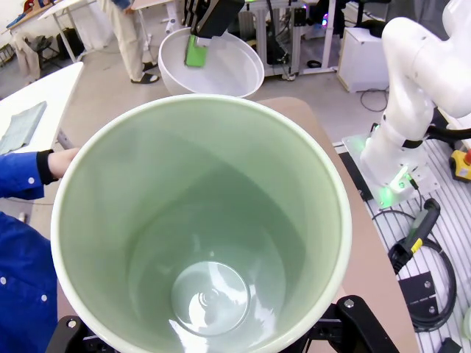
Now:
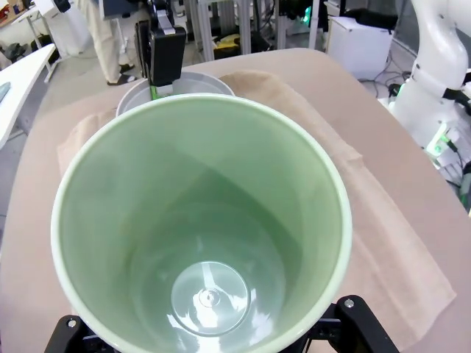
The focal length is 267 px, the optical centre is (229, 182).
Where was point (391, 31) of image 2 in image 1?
hidden
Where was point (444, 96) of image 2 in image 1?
[403, 146]
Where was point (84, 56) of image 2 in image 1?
[108, 51]
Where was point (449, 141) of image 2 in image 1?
[411, 179]
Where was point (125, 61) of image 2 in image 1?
[148, 59]
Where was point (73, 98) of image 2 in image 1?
[98, 93]
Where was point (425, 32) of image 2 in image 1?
[392, 90]
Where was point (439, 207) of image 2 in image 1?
[359, 246]
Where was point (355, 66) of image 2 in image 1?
[366, 76]
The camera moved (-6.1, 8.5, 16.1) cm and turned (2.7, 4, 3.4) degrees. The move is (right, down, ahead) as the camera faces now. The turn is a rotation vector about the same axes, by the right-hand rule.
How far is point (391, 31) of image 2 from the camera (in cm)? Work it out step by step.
In image 1: hidden, so can't triangulate
Depth ≈ 152.7 cm
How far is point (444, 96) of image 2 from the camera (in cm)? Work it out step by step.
In image 1: (403, 146)
Lens distortion: too large to triangulate
Depth ≈ 37.1 cm
